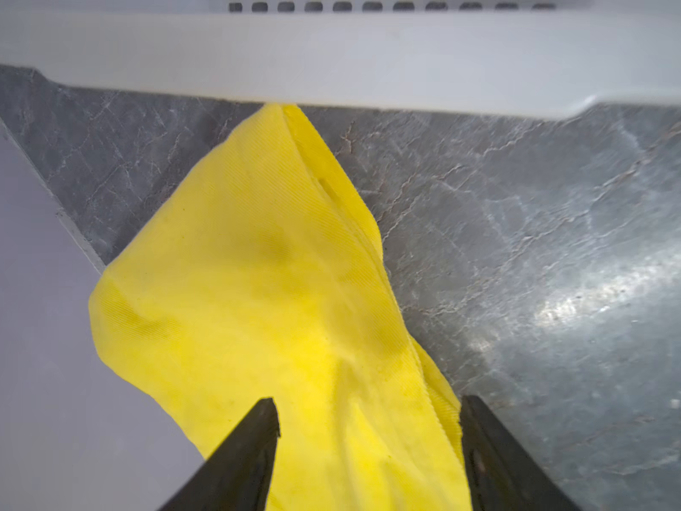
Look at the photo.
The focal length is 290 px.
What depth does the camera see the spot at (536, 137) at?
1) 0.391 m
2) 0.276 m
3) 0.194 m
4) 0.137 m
4
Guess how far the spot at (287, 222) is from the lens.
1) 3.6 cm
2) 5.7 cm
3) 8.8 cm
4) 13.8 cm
4
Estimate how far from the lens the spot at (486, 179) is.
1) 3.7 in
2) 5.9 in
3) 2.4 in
2
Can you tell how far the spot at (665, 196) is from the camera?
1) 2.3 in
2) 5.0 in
2
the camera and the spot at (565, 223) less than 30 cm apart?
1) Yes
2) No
1
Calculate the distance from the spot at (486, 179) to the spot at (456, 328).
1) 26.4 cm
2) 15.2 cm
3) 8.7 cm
3
